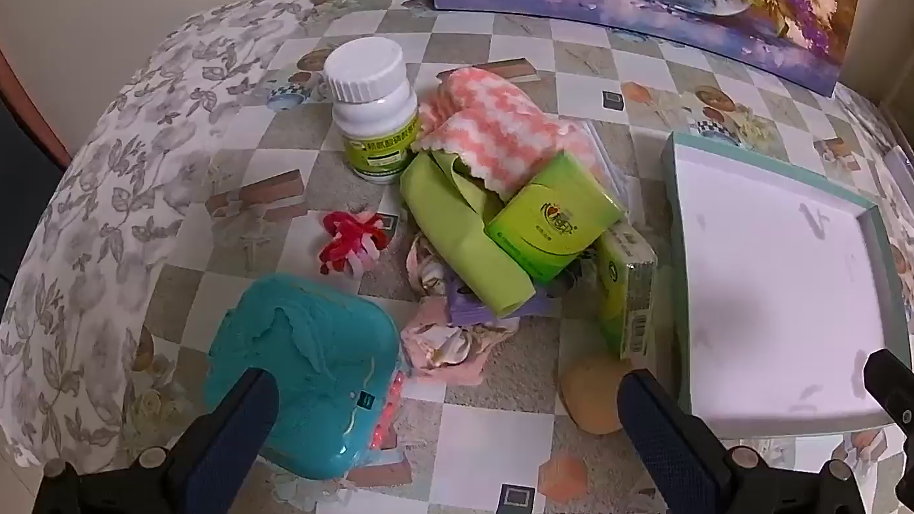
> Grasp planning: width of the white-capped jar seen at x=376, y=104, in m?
0.056
